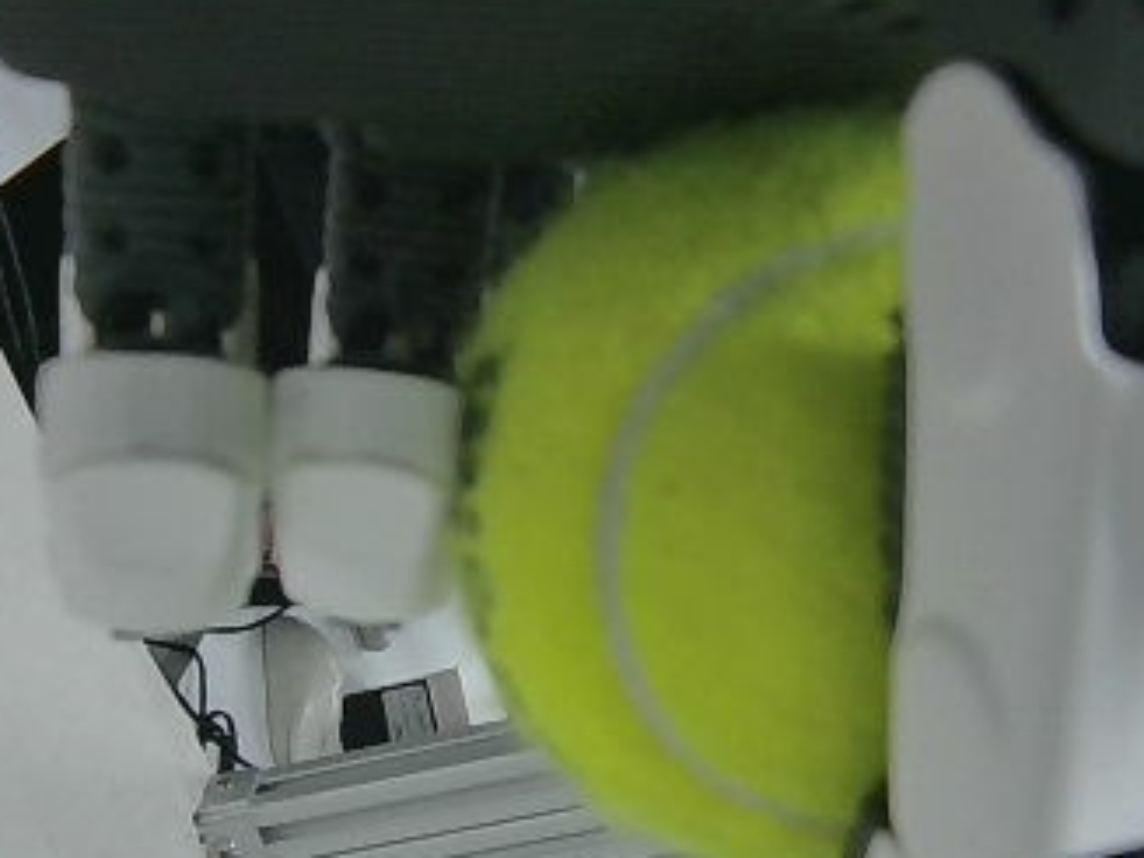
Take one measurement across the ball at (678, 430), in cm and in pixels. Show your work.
Actual size: about 5.0 cm
Endpoints: (660, 842), (692, 135)
Size in pixels = sqrt((692 - 660)^2 + (842 - 135)^2) = 708 px
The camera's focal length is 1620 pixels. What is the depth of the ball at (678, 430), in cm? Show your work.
Distance = focal length * actual size / size in pixels = 1620 * 5.0 / 708 = 11.4 cm
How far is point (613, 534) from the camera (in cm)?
10.9
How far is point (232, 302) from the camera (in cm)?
13.0
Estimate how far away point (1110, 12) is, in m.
0.07
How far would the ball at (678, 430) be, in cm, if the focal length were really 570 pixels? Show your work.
Distance = focal length * actual size / size in pixels = 570 * 5.0 / 708 = 4.0 cm
